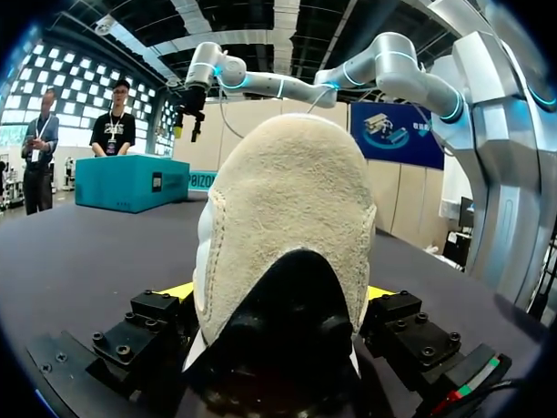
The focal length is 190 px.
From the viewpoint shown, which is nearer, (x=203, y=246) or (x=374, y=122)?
(x=203, y=246)

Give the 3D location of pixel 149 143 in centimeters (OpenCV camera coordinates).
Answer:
(-481.1, -246.3, 572.9)

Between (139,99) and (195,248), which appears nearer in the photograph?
(195,248)

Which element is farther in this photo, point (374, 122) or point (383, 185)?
point (383, 185)

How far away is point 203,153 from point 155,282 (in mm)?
2587

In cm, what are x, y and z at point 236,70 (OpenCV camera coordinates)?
(-15.1, -49.5, 54.7)

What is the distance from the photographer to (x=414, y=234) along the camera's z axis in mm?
2163

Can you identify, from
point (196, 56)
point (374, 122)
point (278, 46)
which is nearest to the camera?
point (196, 56)

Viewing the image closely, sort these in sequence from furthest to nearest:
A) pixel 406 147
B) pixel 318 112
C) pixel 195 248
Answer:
pixel 318 112 > pixel 406 147 > pixel 195 248

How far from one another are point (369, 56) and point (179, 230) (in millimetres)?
624

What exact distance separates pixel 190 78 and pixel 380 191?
2.330m

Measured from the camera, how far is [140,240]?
0.229 metres

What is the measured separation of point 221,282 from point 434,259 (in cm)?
38.0

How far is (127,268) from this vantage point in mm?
152

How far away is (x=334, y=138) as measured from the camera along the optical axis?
5.9 centimetres

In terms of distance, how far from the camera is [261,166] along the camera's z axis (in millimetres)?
59

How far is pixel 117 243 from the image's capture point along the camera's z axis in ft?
0.655

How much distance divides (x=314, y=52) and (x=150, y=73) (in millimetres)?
5597

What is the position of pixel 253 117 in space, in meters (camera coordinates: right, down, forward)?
(-0.315, -1.151, 2.230)

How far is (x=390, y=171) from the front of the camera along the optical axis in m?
2.126

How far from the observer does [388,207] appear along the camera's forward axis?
86.20 inches

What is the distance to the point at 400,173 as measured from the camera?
2.099 meters

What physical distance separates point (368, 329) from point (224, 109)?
8.986 ft
